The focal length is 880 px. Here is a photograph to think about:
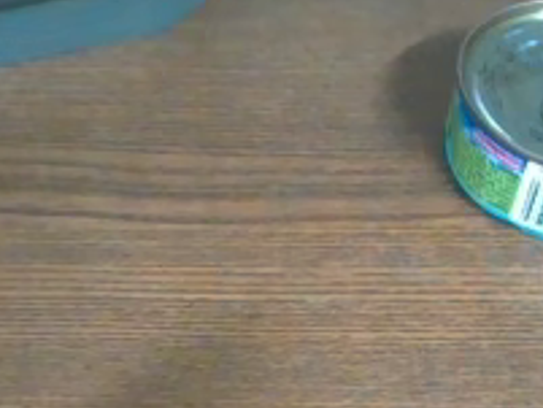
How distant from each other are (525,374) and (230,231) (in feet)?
0.31

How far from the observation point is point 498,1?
34.0cm

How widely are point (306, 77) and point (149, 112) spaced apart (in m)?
0.06

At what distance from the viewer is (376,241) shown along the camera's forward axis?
26.7 cm

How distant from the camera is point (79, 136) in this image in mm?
292

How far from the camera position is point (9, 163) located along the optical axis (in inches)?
11.18

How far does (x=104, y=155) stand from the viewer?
287mm

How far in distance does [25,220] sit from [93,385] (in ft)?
0.20

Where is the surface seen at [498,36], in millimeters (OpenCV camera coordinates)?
(71, -53, 276)

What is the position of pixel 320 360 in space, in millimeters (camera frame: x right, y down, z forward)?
(13, 43, 241)

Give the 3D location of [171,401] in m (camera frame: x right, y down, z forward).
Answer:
(-0.027, 0.052, 0.233)

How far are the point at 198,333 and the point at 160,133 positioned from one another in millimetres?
78

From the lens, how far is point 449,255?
0.26 meters

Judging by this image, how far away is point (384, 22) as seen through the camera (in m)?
0.33

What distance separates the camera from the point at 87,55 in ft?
1.04

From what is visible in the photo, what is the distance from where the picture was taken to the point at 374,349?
24.4 centimetres
